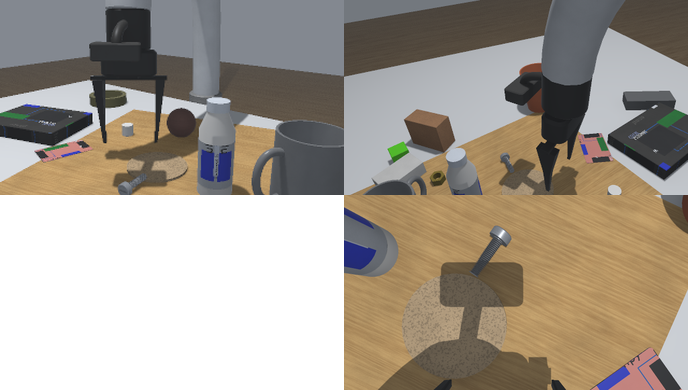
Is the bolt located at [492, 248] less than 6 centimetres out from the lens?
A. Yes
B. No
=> B
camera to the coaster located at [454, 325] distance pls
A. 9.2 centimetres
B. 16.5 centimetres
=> B
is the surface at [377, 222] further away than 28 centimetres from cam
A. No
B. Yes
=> A
